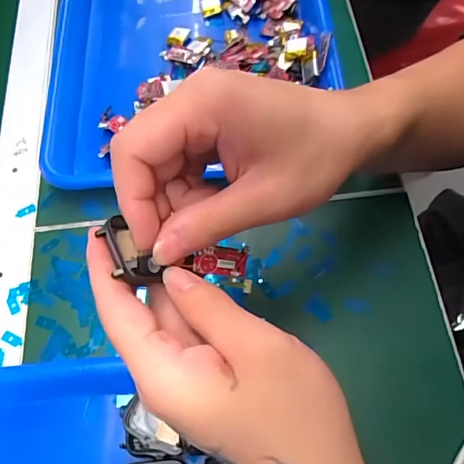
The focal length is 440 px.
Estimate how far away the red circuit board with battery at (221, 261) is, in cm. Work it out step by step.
Opposite edges: (187, 260), (247, 265)
Real size ≈ 3.0 cm
Size in pixels = √((247 − 187)² + (265 − 260)²) = 60 px
Depth = focal length × real size ÷ size in pixels = 440 × 3.0 ÷ 60 = 22.0 cm
